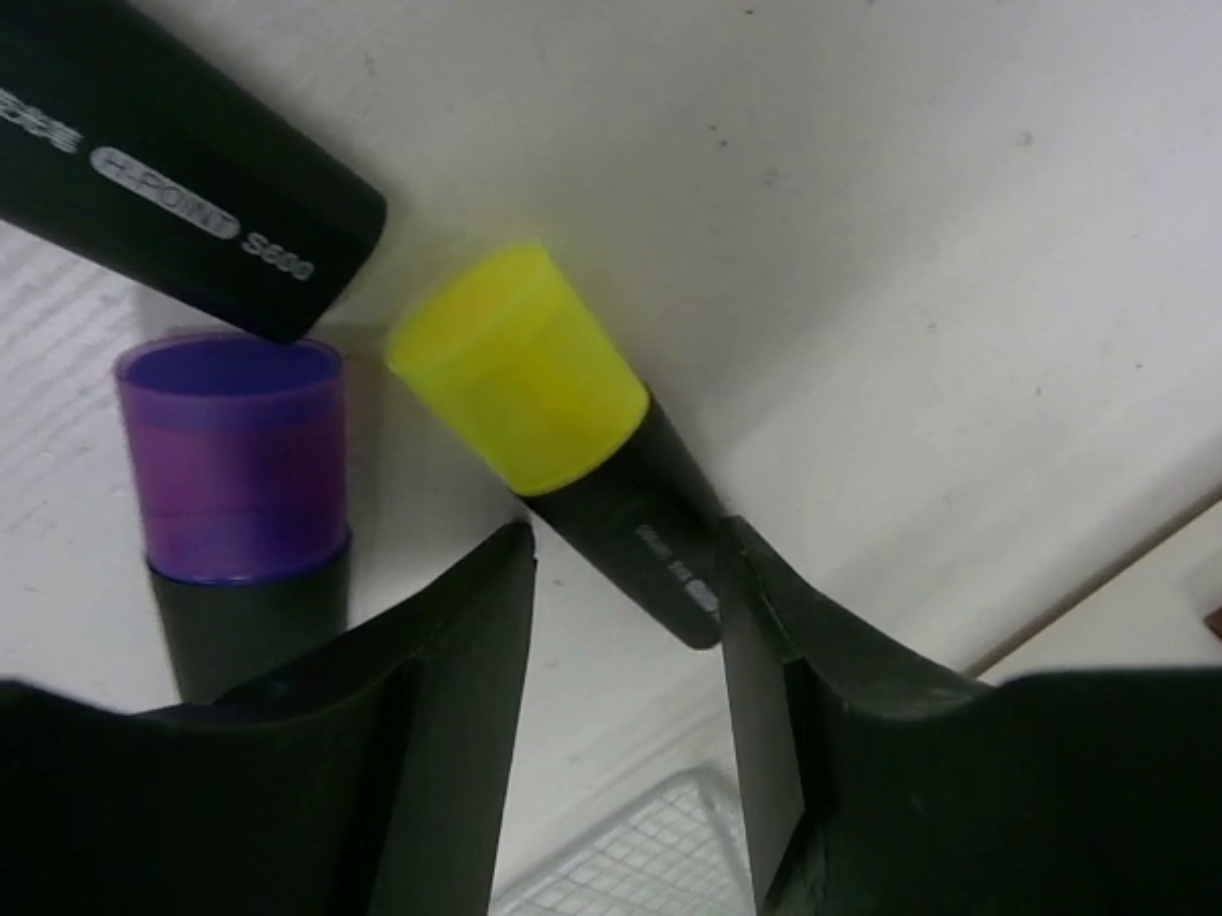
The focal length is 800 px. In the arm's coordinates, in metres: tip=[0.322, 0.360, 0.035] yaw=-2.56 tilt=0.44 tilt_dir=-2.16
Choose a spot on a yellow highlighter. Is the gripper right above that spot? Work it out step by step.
Yellow highlighter: pixel (507, 357)
Spot straight below the gripper: (624, 539)
Gap right in the image ~ -0.018 m
Gap up in the image ~ 0.051 m
Image right, in the arm's axes = (cos(yaw), sin(yaw)) = (cos(-2.56), sin(-2.56)) = (-0.836, -0.549)
Image up, in the arm's axes = (-sin(yaw), cos(yaw)) = (0.549, -0.836)
Move = gap right * image right + gap up * image up = -0.018 * (-0.836, -0.549) + 0.051 * (0.549, -0.836) = (0.043, -0.033) m
Goal = tip + move = (0.322, 0.360) + (0.043, -0.033) = (0.365, 0.327) m
Distance to move = sqrt(0.043**2 + (-0.033)**2) = 0.054 m
Lined up (within 0.02 m)? 0.054 >= 0.02, so no
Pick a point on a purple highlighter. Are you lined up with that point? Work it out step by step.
Purple highlighter: pixel (236, 418)
Spot straight below the gripper: (624, 539)
Gap right in the image ~ -0.052 m
Gap up in the image ~ 0.051 m
Image right, in the arm's axes = (cos(yaw), sin(yaw)) = (cos(-2.56), sin(-2.56)) = (-0.836, -0.549)
Image up, in the arm's axes = (-sin(yaw), cos(yaw)) = (0.549, -0.836)
Move = gap right * image right + gap up * image up = -0.052 * (-0.836, -0.549) + 0.051 * (0.549, -0.836) = (0.071, -0.014) m
Goal = tip + move = (0.322, 0.360) + (0.071, -0.014) = (0.393, 0.346) m
Distance to move = sqrt(0.071**2 + (-0.014)**2) = 0.072 m
Lined up (within 0.02 m)? 0.072 >= 0.02, so no
